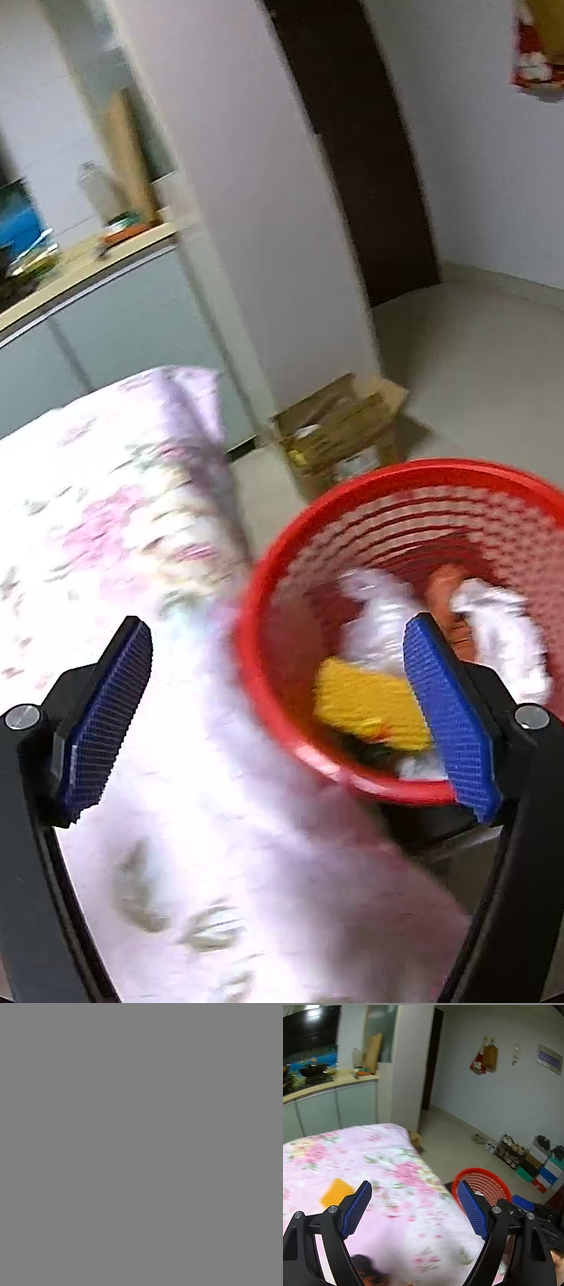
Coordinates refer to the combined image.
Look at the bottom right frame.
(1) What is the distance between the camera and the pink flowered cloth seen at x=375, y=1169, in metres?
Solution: 0.328
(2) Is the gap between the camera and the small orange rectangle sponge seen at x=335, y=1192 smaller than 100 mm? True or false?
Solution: False
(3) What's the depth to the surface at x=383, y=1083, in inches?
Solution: 39.3
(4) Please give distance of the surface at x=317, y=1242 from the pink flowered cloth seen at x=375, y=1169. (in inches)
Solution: 9.4
